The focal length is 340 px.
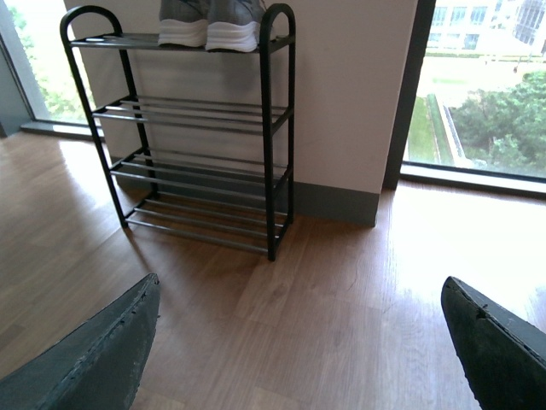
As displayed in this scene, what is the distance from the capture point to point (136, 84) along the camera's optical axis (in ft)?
3.387

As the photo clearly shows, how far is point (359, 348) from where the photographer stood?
0.677 meters

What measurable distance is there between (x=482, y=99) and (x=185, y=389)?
1324 millimetres

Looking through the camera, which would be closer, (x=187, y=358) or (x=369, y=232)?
(x=187, y=358)

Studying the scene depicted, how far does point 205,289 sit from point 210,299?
36 millimetres

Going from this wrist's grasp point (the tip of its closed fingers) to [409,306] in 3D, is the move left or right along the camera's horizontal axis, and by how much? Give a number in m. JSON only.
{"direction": "right", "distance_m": 0.298}

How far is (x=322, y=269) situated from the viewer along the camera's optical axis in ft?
2.851

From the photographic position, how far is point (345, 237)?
97.7cm

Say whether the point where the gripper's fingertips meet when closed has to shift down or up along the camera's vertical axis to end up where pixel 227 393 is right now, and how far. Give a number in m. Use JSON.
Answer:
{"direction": "down", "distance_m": 0.308}

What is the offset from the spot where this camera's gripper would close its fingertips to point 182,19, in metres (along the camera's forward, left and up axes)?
(0.519, 0.175, 0.371)

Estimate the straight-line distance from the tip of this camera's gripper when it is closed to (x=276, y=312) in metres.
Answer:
0.689

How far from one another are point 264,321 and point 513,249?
2.365 feet

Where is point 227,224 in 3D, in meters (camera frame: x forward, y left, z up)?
(1.054, 0.142, -0.047)

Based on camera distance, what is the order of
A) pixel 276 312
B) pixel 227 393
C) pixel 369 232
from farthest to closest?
pixel 369 232 → pixel 276 312 → pixel 227 393

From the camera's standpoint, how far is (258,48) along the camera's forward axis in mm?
606

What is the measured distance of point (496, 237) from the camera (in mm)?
975

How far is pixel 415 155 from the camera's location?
1.392 meters

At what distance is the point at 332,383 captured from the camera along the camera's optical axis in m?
0.617

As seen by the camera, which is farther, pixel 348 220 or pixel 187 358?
pixel 348 220

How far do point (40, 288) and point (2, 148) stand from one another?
1.108 meters

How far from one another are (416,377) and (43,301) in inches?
32.52

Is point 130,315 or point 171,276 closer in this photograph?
point 130,315

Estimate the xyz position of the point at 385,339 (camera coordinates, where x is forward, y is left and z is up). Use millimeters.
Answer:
(691, -229, -267)

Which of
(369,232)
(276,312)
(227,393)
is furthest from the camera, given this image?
(369,232)

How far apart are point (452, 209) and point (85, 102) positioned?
44.58 inches

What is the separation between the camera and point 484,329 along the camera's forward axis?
8.1cm

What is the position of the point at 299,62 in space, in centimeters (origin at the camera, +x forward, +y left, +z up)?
(85.2, -6.7, 36.7)
